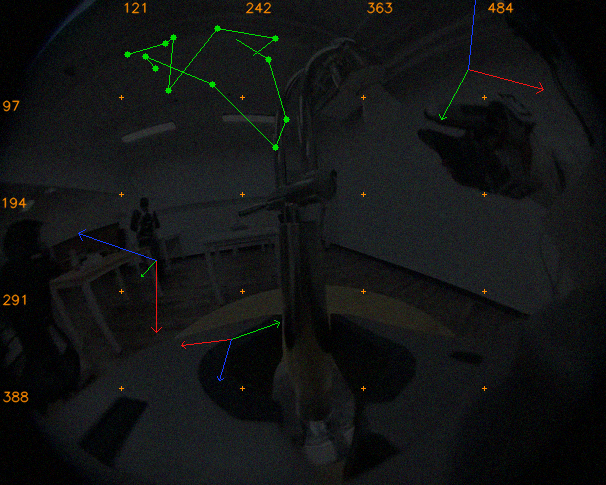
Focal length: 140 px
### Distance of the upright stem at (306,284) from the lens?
0.08 m

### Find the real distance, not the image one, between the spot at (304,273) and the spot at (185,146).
5.02 m

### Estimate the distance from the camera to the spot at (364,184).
2.53 m

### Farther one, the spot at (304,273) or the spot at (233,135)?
The spot at (233,135)

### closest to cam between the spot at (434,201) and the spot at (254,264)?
The spot at (434,201)

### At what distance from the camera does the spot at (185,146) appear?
2.76 m

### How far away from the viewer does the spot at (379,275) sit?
2.01 m

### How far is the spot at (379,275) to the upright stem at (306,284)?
2.28 m

